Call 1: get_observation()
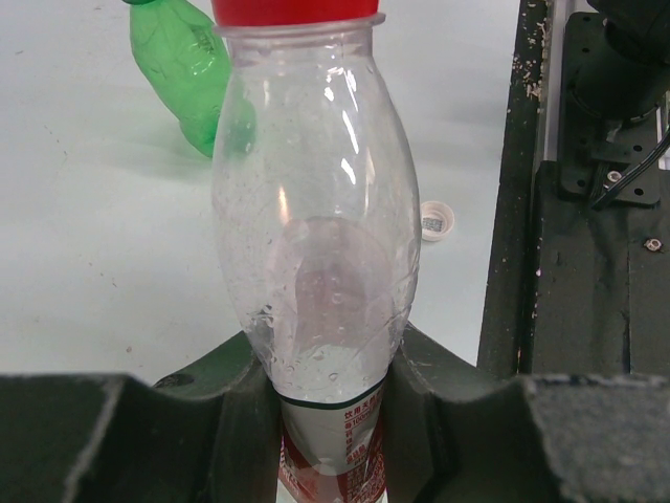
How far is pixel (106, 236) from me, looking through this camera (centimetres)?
Roughly 34.4 cm
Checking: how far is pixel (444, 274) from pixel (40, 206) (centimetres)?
Roughly 35.7 cm
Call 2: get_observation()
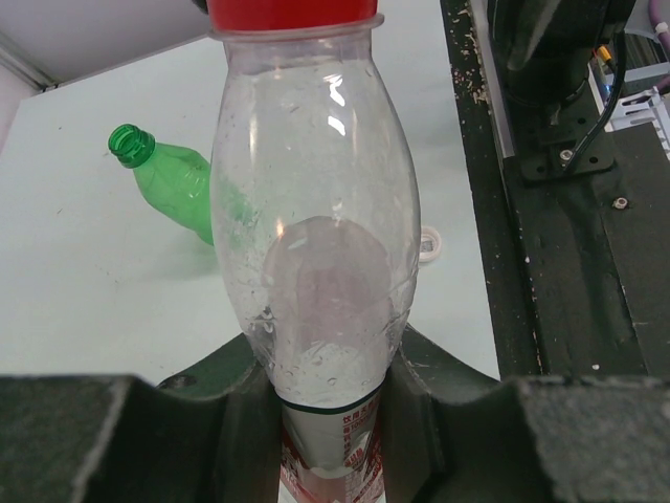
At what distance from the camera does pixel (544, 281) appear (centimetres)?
Roughly 31.8 cm
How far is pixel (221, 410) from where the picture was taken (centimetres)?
Roughly 5.7 cm
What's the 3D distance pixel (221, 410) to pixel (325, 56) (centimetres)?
Roughly 6.0 cm
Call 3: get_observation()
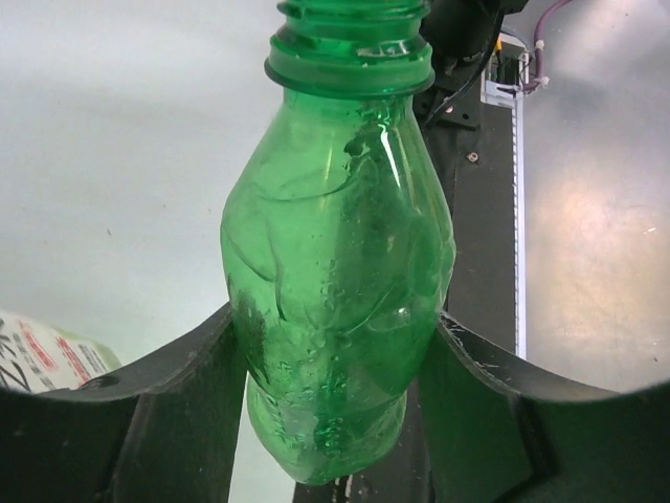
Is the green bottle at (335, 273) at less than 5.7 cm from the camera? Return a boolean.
False
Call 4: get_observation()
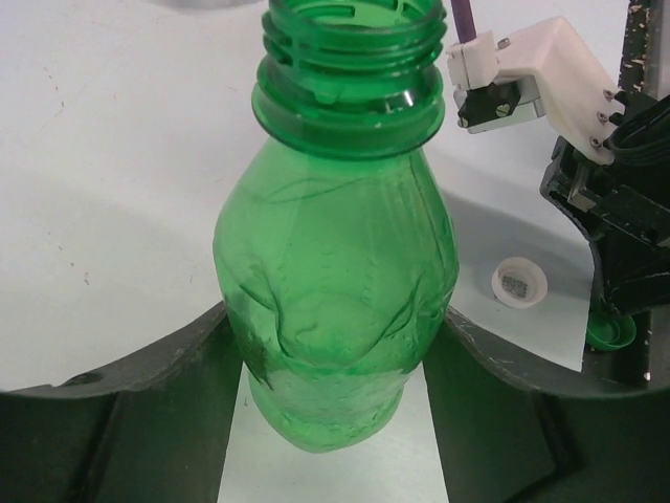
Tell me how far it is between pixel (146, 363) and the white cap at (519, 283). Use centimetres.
Roughly 22.6 cm
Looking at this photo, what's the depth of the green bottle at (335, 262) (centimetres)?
Roughly 9.1 cm
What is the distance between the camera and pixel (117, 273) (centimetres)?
Roughly 24.4 cm
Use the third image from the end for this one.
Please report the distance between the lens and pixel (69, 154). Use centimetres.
Roughly 58.9 cm
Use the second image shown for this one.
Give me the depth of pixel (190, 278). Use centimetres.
Roughly 43.2 cm
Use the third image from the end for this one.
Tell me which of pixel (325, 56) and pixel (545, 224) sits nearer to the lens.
Pixel (325, 56)
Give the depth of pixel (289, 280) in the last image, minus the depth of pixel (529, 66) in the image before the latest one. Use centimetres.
-32.9 cm
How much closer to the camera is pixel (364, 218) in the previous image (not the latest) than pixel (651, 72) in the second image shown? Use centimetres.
27.0 cm
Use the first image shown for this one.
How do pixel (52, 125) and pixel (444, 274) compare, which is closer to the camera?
Pixel (444, 274)
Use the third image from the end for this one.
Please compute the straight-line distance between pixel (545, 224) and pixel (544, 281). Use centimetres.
Roughly 4.9 cm
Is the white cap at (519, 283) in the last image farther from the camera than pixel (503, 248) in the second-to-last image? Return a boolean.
False
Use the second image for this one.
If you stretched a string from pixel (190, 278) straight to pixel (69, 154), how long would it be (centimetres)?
Roughly 32.9 cm
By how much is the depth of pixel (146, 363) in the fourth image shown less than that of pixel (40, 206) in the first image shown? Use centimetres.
27.8 cm
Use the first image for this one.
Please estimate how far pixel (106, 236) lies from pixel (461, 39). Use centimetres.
Roughly 37.6 cm
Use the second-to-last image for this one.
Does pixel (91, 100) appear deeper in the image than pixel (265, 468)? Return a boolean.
True
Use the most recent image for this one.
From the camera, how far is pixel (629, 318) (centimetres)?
Roughly 24.9 cm
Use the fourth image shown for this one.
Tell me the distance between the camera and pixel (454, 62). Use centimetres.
Roughly 17.7 cm
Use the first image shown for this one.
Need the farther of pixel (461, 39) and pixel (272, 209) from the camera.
Pixel (461, 39)
